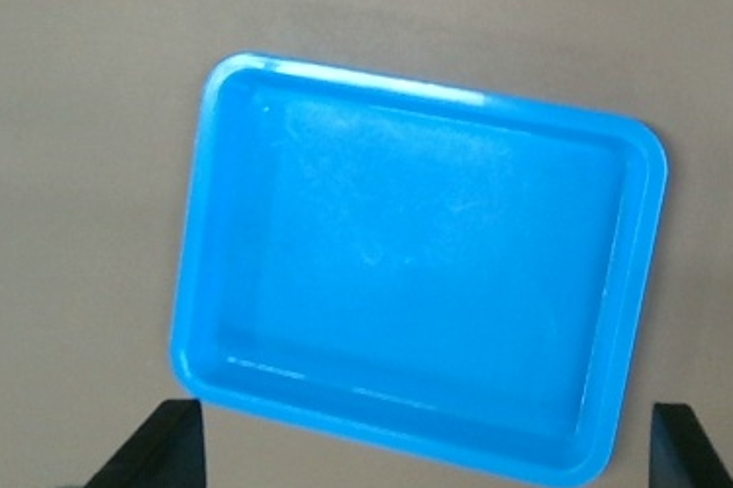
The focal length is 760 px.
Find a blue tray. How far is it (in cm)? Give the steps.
Location: (418, 257)
Edge pixels: (186, 231), (639, 311)
Apparent span = sqrt((639 - 186)**2 + (311 - 231)**2) = 460 px
Real span ~ 33.2 cm
Distance = focal length * real span / apparent span = 760 * 33.2 / 460 = 54.9 cm
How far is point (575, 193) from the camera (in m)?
0.541
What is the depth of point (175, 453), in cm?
13.6
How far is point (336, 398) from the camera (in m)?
0.570
